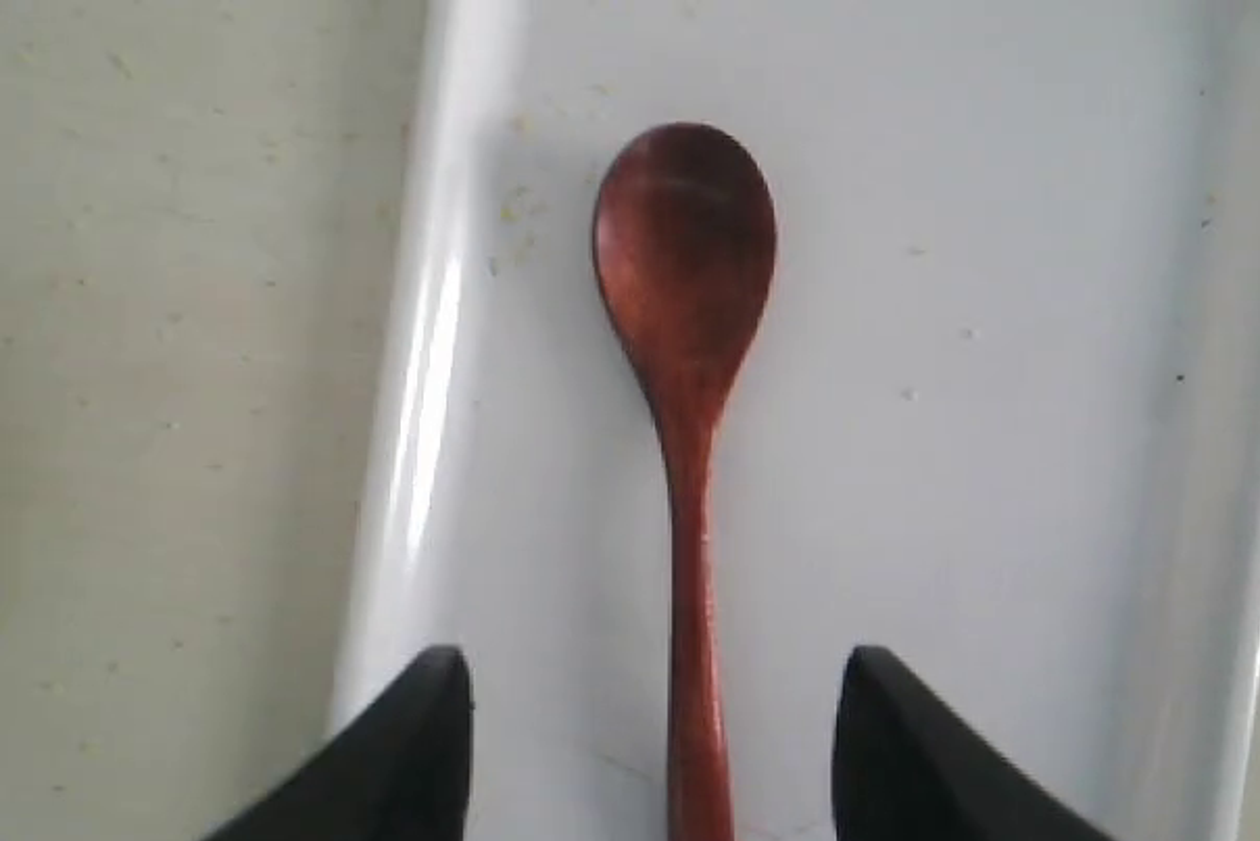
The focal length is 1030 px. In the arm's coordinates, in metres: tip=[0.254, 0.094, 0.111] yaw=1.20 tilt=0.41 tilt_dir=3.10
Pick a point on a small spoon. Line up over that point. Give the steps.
Small spoon: at (693, 522)
Where the gripper would land: (723, 607)
Error right in the picture ~ -0.007 m
Error up in the picture ~ 0.020 m
Picture right, in the arm's axes = (cos(yaw), sin(yaw)) = (cos(1.20), sin(1.20)) = (0.362, 0.932)
Picture up, in the arm's axes = (-sin(yaw), cos(yaw)) = (-0.932, 0.362)
Move = error right * picture right + error up * picture up = -0.007 * (0.362, 0.932) + 0.020 * (-0.932, 0.362) = (-0.021, 0.001) m
Target = tip + move = (0.254, 0.094) + (-0.021, 0.001) = (0.233, 0.095) m
Distance to move = sqrt((-0.021)**2 + 0.001**2) = 0.021 m
Lined up before moving (within 0.02 m)? 0.021 >= 0.02, so no
